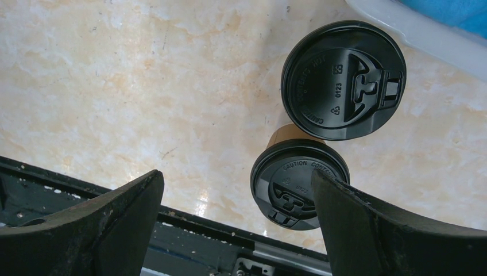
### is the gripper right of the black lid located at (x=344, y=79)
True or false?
False.

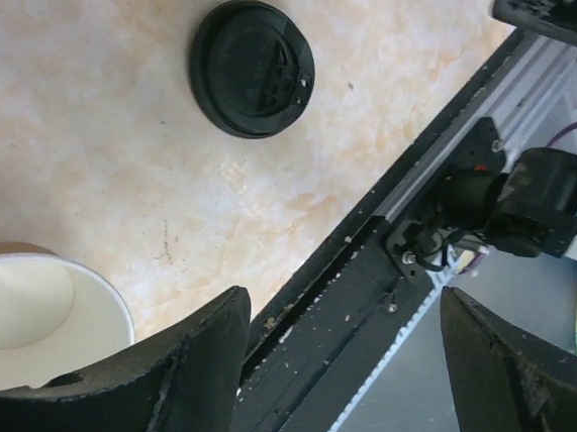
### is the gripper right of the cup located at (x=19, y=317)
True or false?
True.

